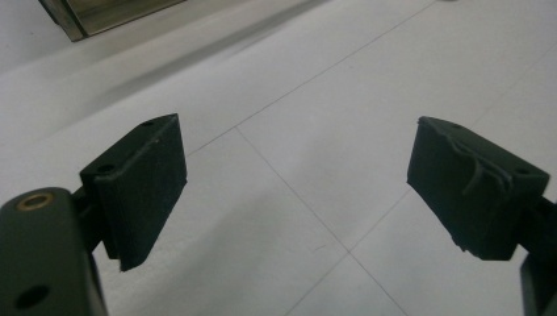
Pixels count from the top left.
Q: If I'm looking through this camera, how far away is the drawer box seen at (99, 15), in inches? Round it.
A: 6in
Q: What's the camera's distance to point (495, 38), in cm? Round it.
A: 23cm
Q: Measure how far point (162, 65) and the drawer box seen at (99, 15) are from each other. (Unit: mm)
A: 46mm
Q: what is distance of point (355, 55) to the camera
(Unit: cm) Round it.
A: 20cm
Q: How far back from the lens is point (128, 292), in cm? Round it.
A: 13cm
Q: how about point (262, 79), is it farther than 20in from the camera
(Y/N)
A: N
